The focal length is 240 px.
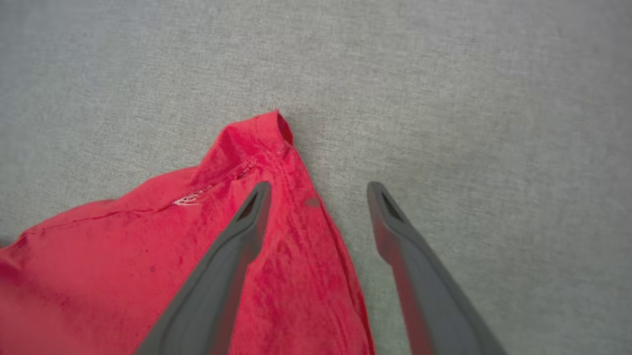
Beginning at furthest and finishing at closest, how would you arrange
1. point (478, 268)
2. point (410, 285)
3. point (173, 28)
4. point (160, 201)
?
point (173, 28)
point (160, 201)
point (478, 268)
point (410, 285)

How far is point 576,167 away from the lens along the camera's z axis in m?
0.13

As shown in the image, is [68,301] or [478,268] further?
[68,301]

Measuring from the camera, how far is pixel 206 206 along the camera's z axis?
0.14 meters

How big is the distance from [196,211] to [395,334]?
13.3 cm

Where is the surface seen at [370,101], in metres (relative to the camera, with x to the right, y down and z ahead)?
(0.034, -0.044, 0.146)

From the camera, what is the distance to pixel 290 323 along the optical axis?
0.13 meters

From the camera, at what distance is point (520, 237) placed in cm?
12.6

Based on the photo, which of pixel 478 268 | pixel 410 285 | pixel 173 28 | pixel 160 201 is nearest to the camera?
pixel 410 285

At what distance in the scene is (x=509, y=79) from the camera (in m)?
0.14

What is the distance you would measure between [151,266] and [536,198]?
229 millimetres

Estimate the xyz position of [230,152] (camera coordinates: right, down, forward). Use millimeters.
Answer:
(-49, -13, 140)

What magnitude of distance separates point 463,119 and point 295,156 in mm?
101

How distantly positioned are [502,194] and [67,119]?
0.967ft

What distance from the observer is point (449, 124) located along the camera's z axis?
0.14 metres

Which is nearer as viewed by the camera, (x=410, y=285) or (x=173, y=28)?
(x=410, y=285)

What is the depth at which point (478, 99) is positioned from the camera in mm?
140

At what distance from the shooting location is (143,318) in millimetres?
143

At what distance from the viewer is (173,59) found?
16.7 cm

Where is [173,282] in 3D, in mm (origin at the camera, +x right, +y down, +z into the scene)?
(-86, 66, 144)

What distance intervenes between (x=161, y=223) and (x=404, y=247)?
144 mm

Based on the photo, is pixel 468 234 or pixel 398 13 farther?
pixel 398 13

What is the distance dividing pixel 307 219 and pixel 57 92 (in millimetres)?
219
